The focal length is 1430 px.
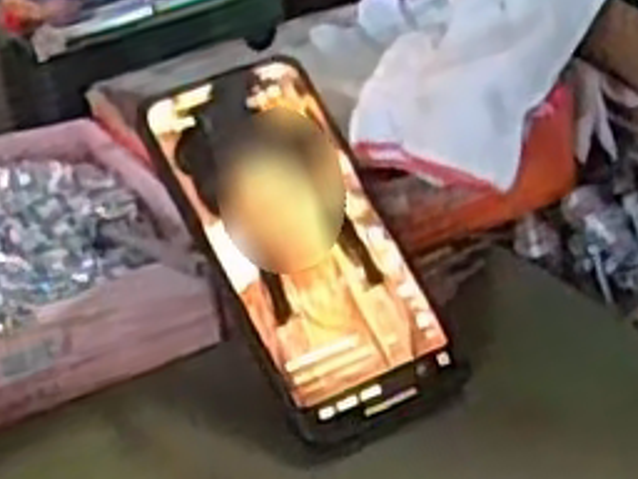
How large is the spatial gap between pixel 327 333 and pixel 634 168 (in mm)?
190

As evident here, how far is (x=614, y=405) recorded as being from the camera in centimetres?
54.9

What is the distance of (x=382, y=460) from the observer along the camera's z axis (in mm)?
534

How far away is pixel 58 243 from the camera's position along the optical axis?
594mm

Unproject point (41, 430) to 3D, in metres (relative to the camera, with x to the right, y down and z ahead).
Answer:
(-0.109, 0.075, 0.560)

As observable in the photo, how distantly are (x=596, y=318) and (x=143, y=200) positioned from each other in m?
0.20

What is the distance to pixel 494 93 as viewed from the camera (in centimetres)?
59.0

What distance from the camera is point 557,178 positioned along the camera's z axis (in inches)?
25.99

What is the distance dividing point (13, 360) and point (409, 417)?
154 millimetres

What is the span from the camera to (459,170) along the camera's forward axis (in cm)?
57.9

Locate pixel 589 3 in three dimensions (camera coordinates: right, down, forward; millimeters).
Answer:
(112, -97, 597)

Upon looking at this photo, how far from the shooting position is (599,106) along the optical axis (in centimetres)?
65.0

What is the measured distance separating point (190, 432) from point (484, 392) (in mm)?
116

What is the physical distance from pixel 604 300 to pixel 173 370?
188 mm

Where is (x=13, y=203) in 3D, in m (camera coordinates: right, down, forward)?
(-0.130, -0.015, 0.617)

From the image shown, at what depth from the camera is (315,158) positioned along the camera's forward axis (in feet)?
1.93

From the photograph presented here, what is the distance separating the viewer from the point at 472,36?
638 mm

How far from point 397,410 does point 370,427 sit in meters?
0.01
